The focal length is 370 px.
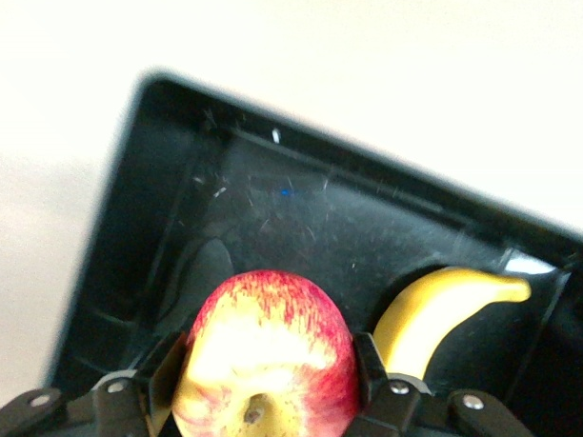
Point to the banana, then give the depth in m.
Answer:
(441,303), 0.243 m

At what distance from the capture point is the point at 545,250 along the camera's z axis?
0.872 ft

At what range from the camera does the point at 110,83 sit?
268 mm

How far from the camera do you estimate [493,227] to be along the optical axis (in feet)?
0.87

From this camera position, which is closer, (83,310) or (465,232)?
(83,310)

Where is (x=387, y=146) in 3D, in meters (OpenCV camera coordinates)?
(0.070, -0.053, 0.269)

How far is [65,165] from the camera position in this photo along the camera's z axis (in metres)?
0.28

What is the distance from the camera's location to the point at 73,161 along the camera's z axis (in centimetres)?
27.6

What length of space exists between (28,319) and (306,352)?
0.28 meters

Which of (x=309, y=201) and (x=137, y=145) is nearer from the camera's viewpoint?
(x=137, y=145)

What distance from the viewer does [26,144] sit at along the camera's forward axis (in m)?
0.28

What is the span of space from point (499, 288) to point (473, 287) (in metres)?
0.02

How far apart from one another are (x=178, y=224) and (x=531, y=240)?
0.25m

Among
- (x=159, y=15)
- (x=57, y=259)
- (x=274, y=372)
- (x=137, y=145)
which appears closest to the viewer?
(x=274, y=372)

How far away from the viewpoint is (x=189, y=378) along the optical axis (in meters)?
0.12

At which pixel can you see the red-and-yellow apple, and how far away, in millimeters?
(271, 360), 113 millimeters

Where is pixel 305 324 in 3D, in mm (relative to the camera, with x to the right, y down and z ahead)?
(5, 35, 121)

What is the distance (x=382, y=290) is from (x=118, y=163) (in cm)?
20.1

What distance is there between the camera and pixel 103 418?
0.308 feet

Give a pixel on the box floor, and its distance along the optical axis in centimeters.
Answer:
(221, 207), 27.5 centimeters
